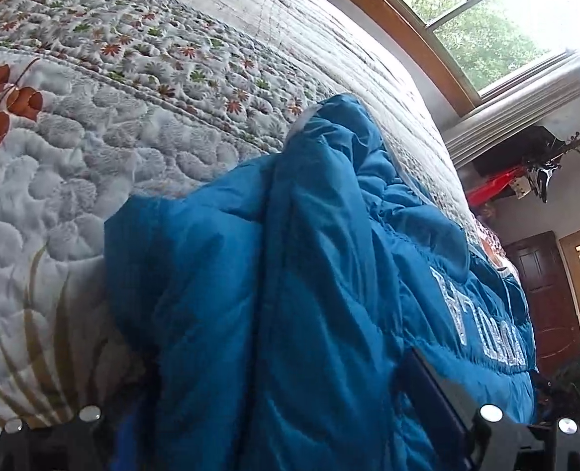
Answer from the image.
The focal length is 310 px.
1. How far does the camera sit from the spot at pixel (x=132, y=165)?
about 13.7 cm
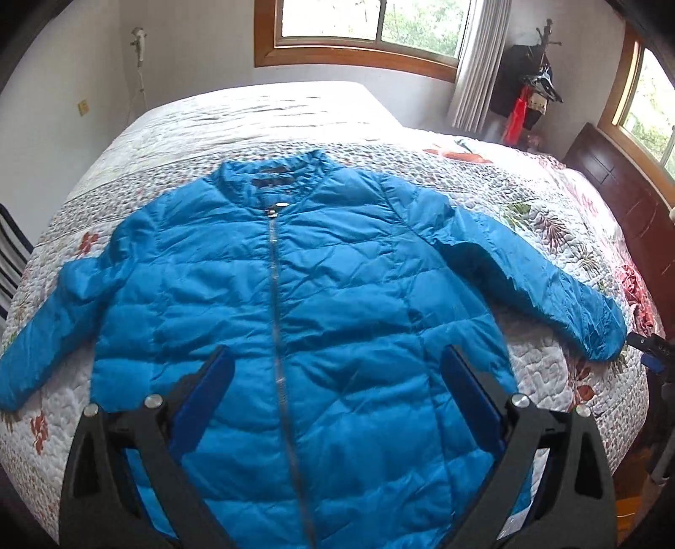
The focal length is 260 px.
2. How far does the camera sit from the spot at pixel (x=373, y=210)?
about 34.6 cm
